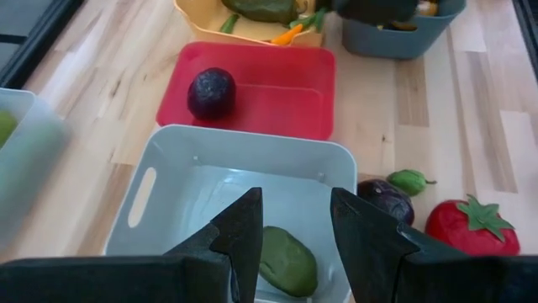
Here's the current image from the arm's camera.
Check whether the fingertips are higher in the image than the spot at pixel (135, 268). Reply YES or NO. YES
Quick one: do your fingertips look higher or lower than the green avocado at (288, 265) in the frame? higher
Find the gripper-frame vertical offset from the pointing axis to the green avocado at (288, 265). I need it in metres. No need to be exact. down: 0.11 m
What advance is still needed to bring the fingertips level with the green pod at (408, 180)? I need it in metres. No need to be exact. about 0.17 m
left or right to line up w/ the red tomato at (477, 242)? right
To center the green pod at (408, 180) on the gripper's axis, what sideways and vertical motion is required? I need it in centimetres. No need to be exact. right: 14 cm, then down: 7 cm
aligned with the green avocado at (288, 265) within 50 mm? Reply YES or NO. NO
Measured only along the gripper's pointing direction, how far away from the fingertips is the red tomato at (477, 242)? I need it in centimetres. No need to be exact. about 9 cm
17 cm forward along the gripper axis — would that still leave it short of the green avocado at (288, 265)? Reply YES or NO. NO
